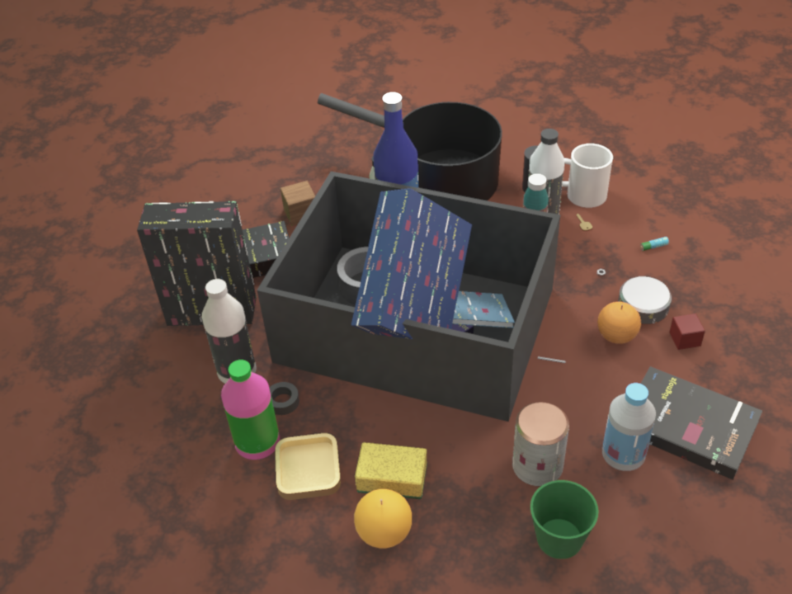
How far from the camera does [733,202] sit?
181.7 cm

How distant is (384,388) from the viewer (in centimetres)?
153.3

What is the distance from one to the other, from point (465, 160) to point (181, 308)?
656mm

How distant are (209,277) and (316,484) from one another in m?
0.390

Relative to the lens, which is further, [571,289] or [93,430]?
[571,289]

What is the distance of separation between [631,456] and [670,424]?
93 mm

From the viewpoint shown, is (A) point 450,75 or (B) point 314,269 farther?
(A) point 450,75

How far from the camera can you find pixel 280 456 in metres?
1.441

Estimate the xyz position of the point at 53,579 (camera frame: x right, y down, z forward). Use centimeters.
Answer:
(-47.2, 38.9, 133.1)

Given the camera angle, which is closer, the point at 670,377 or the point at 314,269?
the point at 670,377

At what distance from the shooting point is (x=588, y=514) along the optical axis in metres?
1.310

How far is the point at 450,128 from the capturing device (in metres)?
1.925

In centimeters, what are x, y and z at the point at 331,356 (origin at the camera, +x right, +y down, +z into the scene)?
(-10.2, 9.4, 152.1)

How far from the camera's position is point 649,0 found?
2345 millimetres

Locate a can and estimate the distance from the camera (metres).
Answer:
[539, 443], 1.325 metres

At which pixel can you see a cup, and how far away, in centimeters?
(563, 517), 135.5 centimeters

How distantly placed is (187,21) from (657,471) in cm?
160.7

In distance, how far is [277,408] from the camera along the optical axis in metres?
1.501

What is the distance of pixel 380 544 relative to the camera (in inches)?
51.43
